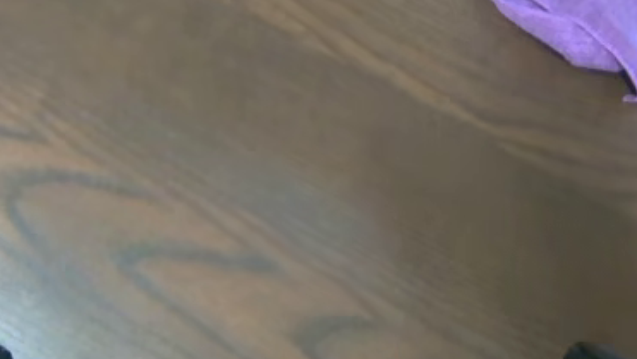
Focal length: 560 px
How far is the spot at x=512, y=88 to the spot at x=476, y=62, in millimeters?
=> About 38 millimeters.
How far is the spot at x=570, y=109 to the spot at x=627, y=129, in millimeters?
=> About 53 millimeters.
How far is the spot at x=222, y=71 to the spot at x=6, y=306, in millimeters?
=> About 234 millimeters.
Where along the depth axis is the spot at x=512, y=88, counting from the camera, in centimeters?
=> About 49.1 centimeters.
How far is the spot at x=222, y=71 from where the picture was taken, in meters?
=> About 0.445 meters.
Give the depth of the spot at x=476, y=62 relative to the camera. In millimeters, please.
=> About 493 millimeters.
